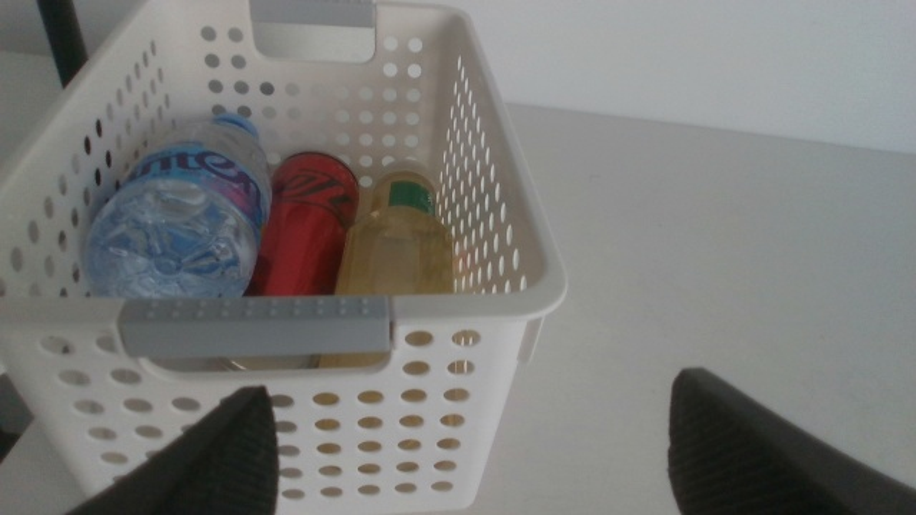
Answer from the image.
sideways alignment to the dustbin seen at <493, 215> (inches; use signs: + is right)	0.4
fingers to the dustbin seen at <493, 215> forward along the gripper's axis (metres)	0.161
